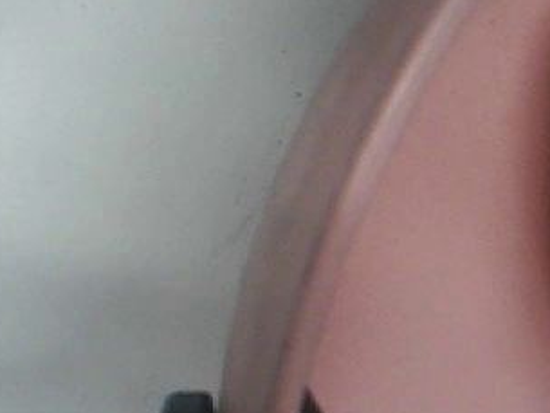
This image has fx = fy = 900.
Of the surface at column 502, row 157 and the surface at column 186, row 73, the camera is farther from the surface at column 186, row 73.
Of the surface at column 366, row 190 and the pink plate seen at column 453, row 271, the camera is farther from the pink plate seen at column 453, row 271.
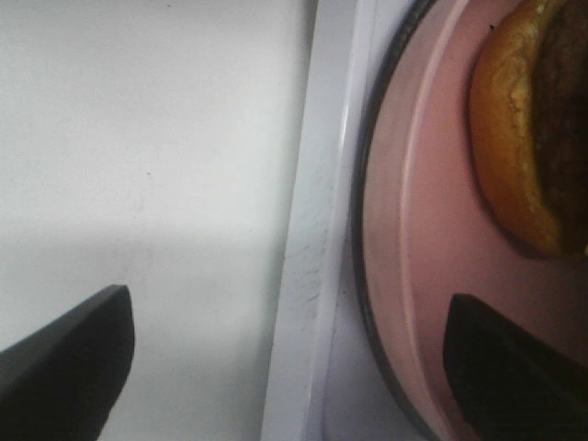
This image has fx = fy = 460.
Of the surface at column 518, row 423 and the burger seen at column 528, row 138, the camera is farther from the burger seen at column 528, row 138.
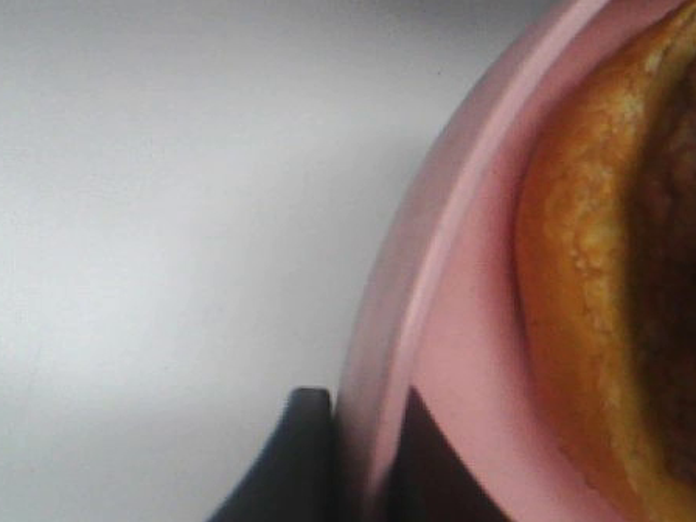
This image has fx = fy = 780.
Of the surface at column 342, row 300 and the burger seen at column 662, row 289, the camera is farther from the surface at column 342, row 300.
